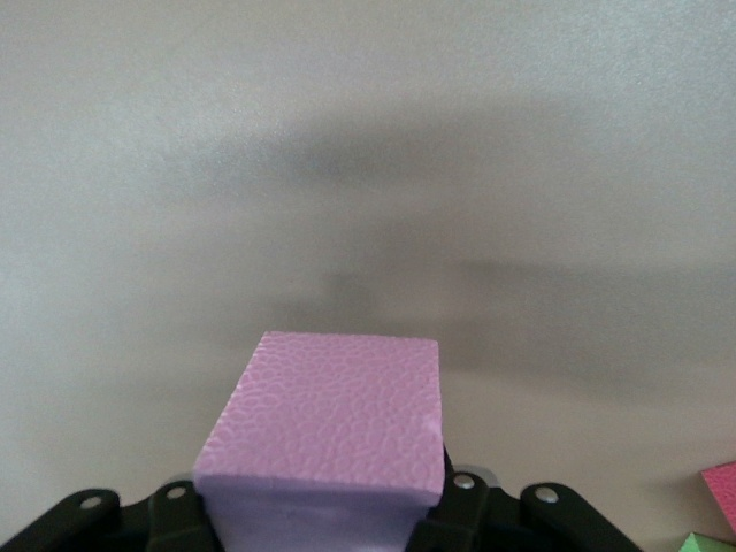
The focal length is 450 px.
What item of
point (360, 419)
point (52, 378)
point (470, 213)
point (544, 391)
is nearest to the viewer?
point (360, 419)

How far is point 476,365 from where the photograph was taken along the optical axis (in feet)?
0.776

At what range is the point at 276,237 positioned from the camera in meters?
0.243

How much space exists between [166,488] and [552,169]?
0.183 metres

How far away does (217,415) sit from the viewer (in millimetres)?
306

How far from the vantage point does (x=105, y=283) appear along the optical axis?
0.959ft

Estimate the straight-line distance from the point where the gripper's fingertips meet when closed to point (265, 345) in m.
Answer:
0.047

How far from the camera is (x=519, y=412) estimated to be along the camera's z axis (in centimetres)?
24.0

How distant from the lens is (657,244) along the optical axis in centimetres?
19.1

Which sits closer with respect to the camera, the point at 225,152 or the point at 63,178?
the point at 225,152

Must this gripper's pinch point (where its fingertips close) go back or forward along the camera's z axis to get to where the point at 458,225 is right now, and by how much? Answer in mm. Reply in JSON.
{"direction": "forward", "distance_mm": 49}

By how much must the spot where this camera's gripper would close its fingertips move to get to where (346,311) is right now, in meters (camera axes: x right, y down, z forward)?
(-0.003, -0.041, 0.083)

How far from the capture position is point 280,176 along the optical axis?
0.753 ft

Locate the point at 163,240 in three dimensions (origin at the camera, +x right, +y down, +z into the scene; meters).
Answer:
(-0.124, -0.022, 0.266)

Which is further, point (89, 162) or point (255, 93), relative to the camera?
point (89, 162)

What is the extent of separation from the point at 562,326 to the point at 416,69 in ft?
0.452

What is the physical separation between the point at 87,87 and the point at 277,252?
13.8 cm

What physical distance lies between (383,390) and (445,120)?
12.6 centimetres

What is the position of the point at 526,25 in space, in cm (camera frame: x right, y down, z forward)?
(6.2, -10.1, 17.6)

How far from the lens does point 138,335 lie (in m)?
0.300

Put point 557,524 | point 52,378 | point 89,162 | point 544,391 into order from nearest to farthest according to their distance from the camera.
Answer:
1. point 557,524
2. point 544,391
3. point 89,162
4. point 52,378

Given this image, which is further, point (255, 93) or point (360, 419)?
point (255, 93)

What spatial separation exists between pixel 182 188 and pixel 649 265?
9.42 inches

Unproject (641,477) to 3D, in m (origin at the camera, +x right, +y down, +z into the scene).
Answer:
(0.143, 0.106, 0.233)

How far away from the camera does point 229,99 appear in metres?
0.222

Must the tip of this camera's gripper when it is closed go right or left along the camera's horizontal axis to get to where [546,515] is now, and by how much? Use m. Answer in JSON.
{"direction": "right", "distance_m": 0.050}

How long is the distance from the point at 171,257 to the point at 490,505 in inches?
9.00
